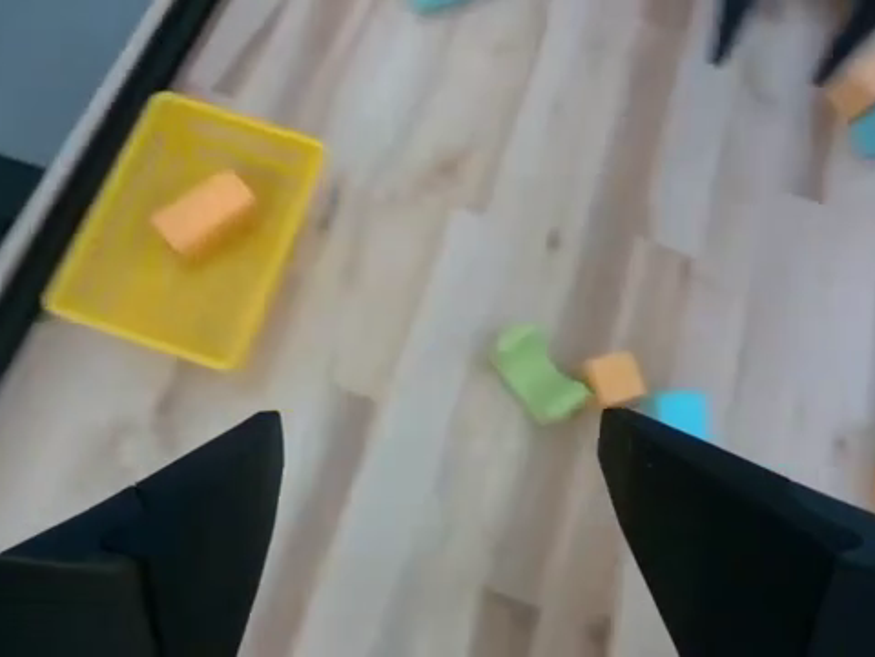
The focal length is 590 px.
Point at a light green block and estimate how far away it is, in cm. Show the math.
Position in the image: (553, 395)
Endpoints: (503, 333), (570, 415)
Span in pixels = sqrt((570 - 503)^2 + (415 - 333)^2) = 106 px
Physical span ≈ 6.4 cm
Distance = focal length * physical span / span in pixels = 590 * 6.4 / 106 = 35.6 cm
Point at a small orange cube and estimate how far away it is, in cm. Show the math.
Position in the image: (609, 371)
Endpoints: (591, 387), (639, 369)
Span in pixels = sqrt((639 - 591)^2 + (387 - 369)^2) = 51 px
Physical span ≈ 3.3 cm
Distance = focal length * physical span / span in pixels = 590 * 3.3 / 51 = 38.2 cm
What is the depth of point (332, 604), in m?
0.342
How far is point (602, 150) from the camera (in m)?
0.444
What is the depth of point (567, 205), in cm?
42.9
